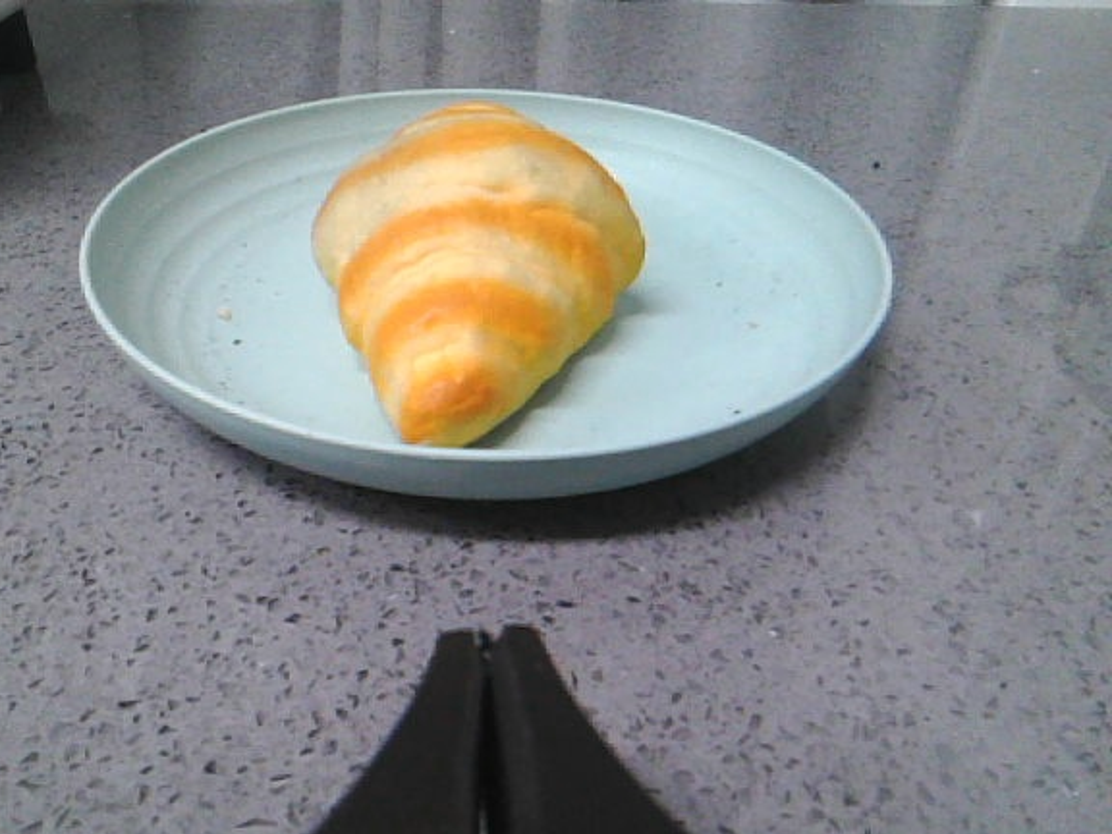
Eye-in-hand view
Of the pale green plate at (184, 290) and the bread at (475, 269), the one in front from the camera's view is the bread.
From the bread at (475, 269) to the pale green plate at (184, 290) it is 9.2 centimetres.
Side to side, the width of the bread at (475, 269) is about 7.4 centimetres.
